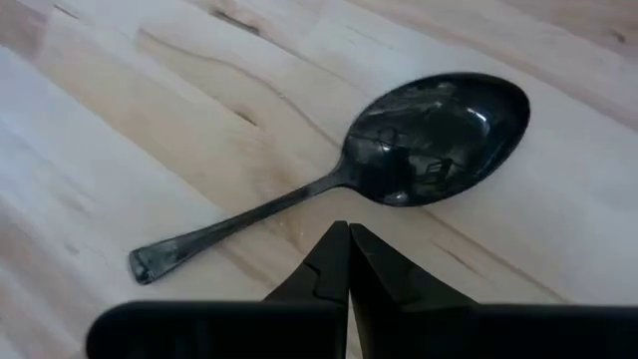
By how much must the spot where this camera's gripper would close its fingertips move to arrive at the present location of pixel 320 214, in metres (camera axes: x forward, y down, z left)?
(0.032, -0.004, 0.010)

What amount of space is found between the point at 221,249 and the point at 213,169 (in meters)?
0.040

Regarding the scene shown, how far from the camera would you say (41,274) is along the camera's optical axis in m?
0.204

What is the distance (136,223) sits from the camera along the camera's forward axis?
0.175 m

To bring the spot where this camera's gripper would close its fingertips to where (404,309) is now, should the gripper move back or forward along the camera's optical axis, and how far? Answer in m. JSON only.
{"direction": "back", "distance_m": 0.054}

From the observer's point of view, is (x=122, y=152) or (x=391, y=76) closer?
(x=391, y=76)

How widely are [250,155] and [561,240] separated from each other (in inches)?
5.00

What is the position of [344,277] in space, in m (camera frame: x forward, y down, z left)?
(0.067, 0.020, -0.005)

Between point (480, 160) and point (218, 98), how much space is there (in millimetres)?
115

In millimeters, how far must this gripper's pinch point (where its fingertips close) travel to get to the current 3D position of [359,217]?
27

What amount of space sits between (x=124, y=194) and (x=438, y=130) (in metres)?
0.163

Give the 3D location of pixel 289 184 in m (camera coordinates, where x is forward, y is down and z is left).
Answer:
(0.144, 0.002, 0.013)

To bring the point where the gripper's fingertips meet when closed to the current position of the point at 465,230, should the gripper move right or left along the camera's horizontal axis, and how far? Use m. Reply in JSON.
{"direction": "right", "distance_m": 0.045}

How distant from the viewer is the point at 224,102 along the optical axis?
151 mm

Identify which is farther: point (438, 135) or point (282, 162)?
point (282, 162)

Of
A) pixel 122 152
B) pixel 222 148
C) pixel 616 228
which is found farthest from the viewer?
pixel 122 152

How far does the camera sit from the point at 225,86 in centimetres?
15.0

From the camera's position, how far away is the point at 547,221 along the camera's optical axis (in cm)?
11.4

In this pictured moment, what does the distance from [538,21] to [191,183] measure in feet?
0.519

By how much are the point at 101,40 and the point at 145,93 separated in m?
0.041

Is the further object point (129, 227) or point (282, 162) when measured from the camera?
point (129, 227)

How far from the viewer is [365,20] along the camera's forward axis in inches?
5.03

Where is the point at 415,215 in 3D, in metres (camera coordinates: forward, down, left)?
(0.128, 0.014, -0.038)

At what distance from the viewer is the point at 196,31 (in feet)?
0.500

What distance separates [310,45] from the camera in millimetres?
136

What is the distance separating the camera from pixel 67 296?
198mm

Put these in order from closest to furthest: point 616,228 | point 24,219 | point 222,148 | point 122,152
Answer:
1. point 616,228
2. point 222,148
3. point 122,152
4. point 24,219
